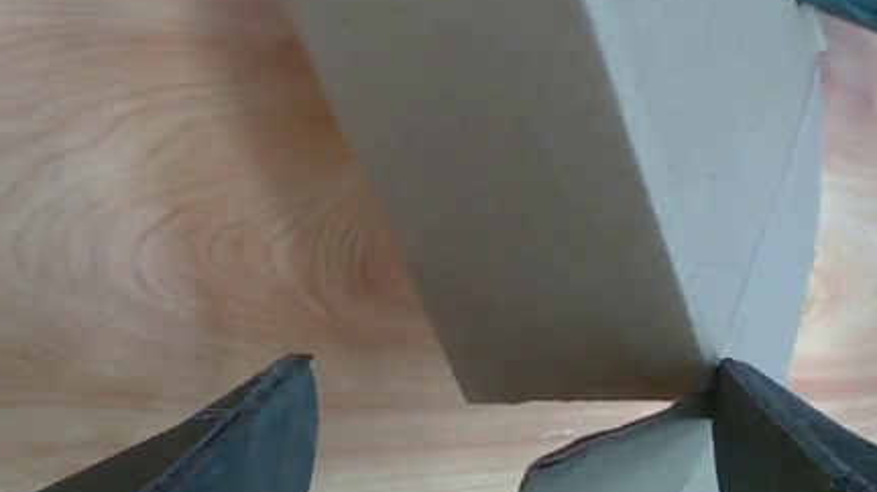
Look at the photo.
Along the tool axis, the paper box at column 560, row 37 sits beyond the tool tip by 1.1 in.
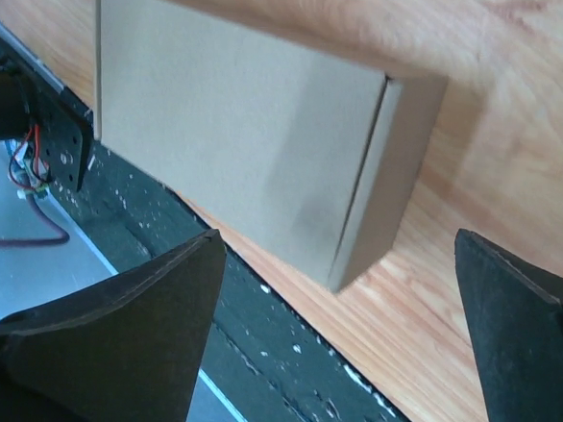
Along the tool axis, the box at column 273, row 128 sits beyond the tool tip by 1.7 in.
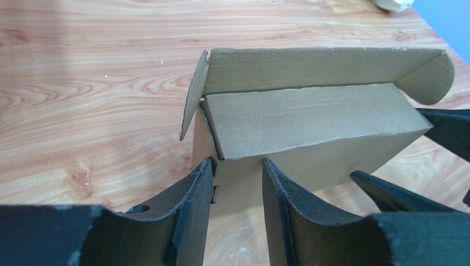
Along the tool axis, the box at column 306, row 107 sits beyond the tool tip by 1.6 in.
